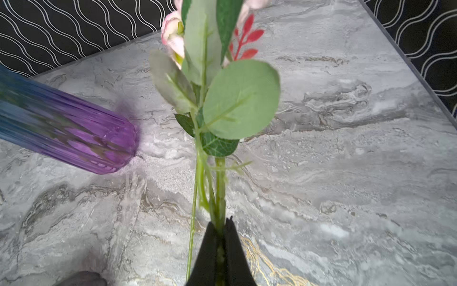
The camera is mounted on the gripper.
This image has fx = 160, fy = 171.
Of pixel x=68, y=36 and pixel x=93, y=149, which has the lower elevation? pixel x=68, y=36
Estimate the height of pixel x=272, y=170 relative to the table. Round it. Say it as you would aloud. zero centimetres
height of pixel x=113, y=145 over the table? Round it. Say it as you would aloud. five centimetres
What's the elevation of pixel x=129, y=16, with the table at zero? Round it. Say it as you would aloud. four centimetres
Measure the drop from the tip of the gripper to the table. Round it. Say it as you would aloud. sixteen centimetres
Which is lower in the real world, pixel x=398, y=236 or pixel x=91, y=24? pixel x=398, y=236
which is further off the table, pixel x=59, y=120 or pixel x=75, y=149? pixel x=59, y=120
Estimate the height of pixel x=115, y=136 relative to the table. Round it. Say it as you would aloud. five centimetres
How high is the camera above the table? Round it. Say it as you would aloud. twenty-seven centimetres
